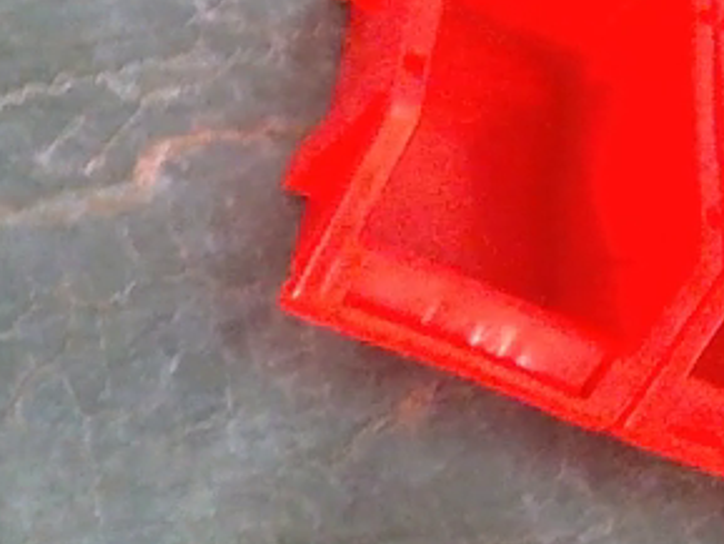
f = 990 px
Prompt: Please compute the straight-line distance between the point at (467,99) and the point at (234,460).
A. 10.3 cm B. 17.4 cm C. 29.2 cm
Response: B

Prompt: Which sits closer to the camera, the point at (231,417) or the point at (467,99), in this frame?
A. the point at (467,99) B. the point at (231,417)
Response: B

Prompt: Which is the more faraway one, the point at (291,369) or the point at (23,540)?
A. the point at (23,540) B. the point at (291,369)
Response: B

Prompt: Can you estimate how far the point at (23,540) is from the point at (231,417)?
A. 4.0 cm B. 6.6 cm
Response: B

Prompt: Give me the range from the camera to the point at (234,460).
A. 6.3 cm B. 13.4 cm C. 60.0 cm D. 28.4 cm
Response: D

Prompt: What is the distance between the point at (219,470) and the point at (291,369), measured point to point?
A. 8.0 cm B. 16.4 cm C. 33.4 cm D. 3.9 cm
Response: D

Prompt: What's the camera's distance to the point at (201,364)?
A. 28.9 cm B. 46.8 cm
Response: A

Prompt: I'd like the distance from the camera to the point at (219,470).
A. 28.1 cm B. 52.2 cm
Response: A

